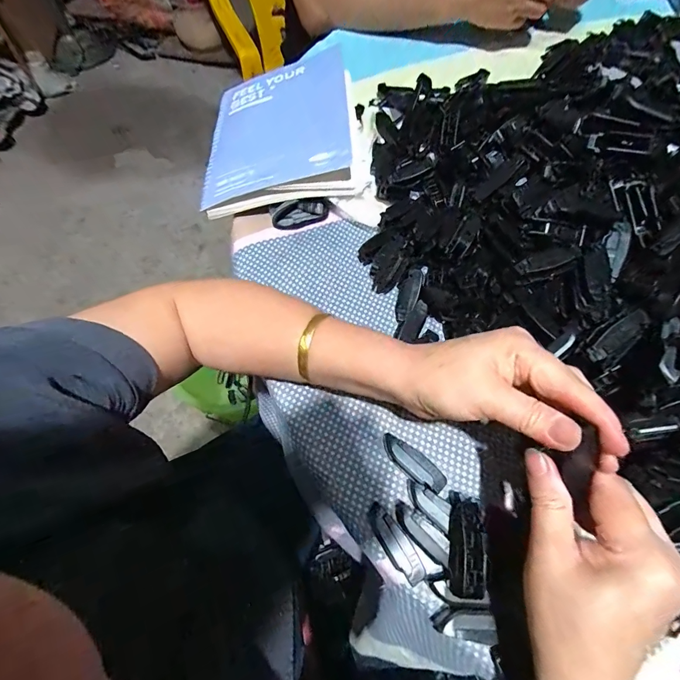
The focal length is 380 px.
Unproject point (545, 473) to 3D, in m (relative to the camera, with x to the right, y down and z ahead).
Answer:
(0.114, 0.074, 0.210)

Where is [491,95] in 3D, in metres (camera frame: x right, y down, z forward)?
(0.156, -0.252, 0.389)

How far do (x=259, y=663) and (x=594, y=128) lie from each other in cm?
54.2

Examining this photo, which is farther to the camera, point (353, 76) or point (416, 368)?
point (353, 76)

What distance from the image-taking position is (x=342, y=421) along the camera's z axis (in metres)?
0.31

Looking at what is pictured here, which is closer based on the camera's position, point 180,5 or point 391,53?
point 391,53

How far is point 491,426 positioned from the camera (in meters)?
0.31

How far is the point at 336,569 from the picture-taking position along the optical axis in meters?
0.74

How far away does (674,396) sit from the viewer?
26.7 cm

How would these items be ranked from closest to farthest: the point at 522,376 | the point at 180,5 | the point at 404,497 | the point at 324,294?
1. the point at 522,376
2. the point at 404,497
3. the point at 324,294
4. the point at 180,5

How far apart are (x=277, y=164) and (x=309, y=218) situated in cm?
23.3

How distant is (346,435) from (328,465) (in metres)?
0.03

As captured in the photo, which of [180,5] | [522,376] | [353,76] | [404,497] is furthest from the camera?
[180,5]

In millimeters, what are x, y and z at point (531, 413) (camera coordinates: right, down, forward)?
(102, 39, 202)

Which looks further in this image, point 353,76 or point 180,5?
point 180,5

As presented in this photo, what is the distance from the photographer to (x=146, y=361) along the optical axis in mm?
263

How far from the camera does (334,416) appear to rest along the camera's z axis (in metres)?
0.31

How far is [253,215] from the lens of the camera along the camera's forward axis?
16.53 inches

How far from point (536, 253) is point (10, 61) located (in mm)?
2517

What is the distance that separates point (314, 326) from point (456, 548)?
0.18 m

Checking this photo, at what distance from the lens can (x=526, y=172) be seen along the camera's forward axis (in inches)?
13.08

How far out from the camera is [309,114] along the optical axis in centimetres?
53.9

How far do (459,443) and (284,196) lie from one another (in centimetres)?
29.0
